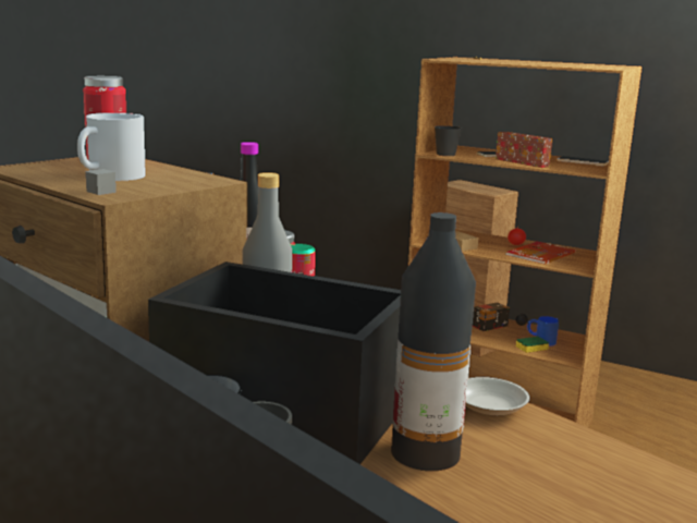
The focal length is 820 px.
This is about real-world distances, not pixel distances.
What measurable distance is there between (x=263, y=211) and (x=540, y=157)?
1.627 metres

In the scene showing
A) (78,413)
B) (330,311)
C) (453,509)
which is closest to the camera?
(78,413)

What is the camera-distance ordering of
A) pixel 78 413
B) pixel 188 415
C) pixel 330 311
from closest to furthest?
pixel 188 415
pixel 78 413
pixel 330 311

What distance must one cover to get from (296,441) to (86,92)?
113.8 centimetres

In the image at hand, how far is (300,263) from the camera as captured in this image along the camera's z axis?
56.86 inches

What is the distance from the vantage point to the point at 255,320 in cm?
100.4

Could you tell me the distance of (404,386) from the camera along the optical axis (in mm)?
995

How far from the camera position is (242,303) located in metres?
1.228

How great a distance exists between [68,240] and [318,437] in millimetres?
465

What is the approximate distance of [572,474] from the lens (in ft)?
3.343

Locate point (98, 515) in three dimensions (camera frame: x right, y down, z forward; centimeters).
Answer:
(-15.1, 15.3, 48.8)

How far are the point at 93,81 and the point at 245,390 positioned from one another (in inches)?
24.58

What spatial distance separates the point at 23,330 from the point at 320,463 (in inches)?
11.11

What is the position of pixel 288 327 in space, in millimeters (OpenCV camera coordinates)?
(-73, 80, 988)

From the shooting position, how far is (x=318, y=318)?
1.185 m

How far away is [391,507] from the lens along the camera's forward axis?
0.306 m

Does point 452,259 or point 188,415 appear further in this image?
point 452,259

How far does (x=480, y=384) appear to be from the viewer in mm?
1225

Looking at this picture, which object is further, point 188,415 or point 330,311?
point 330,311

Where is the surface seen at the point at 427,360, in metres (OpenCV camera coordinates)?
(0.093, 0.116, 0.969)

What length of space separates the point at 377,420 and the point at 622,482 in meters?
0.305

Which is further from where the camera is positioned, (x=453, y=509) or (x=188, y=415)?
(x=453, y=509)

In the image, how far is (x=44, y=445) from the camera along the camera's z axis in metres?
0.535
